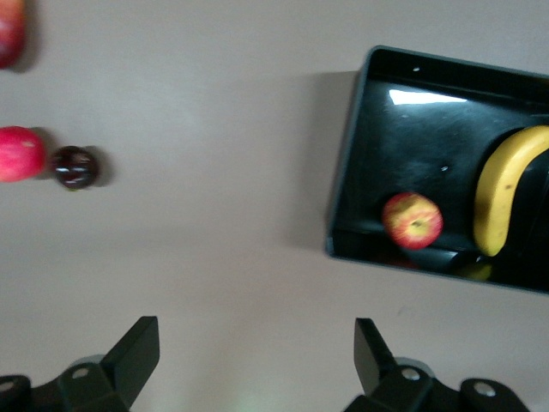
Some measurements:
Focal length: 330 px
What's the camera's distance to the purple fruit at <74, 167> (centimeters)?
Estimated at 44.0 centimeters.
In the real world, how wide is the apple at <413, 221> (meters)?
Approximately 0.077 meters.
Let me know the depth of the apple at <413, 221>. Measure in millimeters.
Roughly 422 millimeters.
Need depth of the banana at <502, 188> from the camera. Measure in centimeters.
About 42.8 centimeters.
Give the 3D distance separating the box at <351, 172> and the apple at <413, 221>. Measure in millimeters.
Close to 110 millimeters.
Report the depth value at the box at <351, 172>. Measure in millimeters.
Depth: 475 millimeters.
